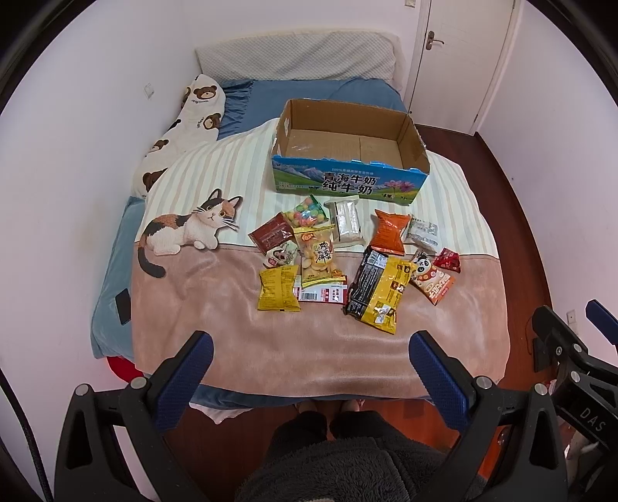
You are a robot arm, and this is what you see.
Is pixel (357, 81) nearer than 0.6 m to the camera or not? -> no
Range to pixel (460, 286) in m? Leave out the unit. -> 0.45
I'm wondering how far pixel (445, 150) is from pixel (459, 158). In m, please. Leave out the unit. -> 0.16
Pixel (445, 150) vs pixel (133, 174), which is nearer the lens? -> pixel (133, 174)
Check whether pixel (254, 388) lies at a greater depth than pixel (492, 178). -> no
